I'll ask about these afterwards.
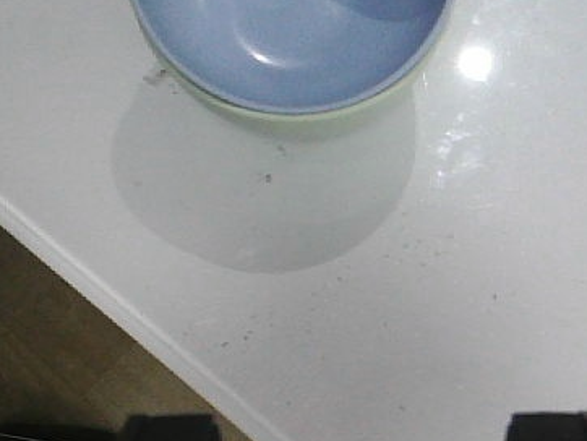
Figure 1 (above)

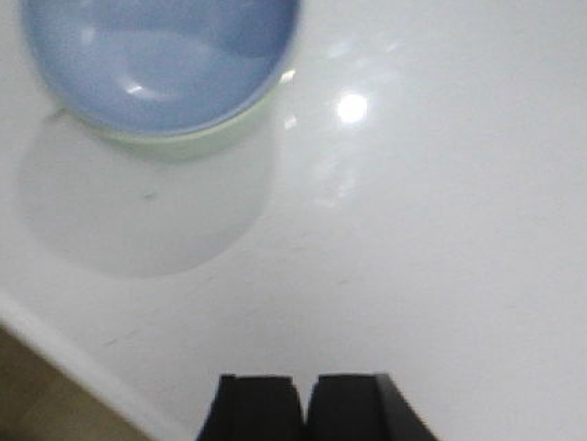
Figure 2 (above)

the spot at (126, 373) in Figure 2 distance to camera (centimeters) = 33
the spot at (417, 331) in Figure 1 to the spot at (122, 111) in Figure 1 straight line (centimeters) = 17
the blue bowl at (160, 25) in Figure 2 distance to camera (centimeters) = 40
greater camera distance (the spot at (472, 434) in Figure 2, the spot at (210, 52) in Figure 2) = spot at (210, 52) in Figure 2
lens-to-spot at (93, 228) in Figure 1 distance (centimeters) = 37
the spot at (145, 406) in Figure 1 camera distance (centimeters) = 106
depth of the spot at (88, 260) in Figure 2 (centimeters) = 35
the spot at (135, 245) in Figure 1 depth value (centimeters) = 36
